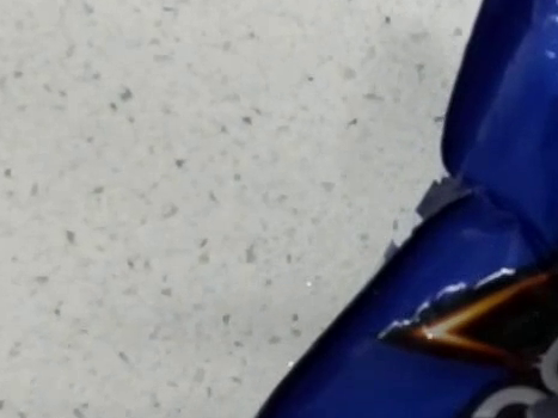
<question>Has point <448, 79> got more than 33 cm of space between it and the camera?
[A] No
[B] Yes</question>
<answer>[A]</answer>
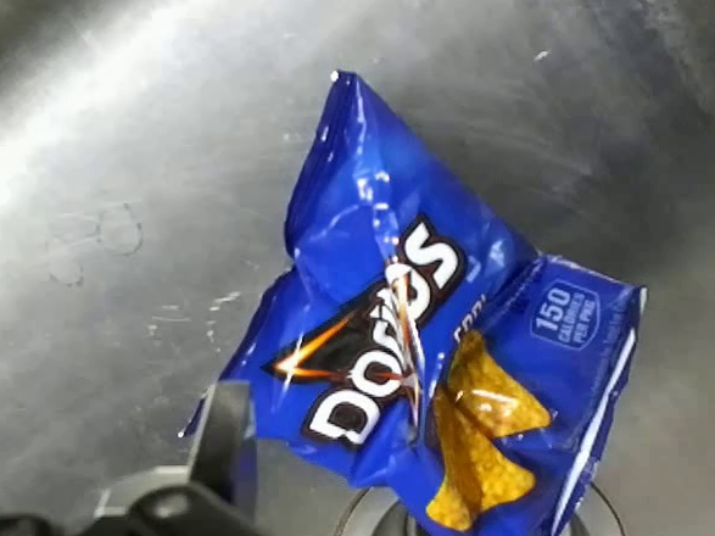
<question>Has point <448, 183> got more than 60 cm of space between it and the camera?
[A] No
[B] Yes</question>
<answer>[A]</answer>
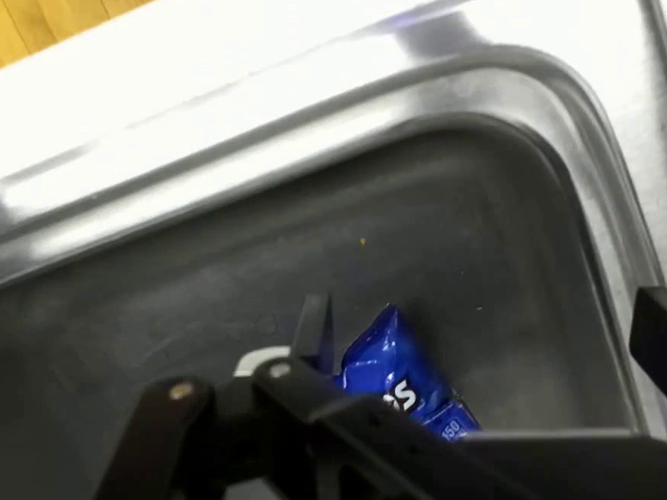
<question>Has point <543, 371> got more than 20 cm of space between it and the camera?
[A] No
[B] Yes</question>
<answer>[B]</answer>
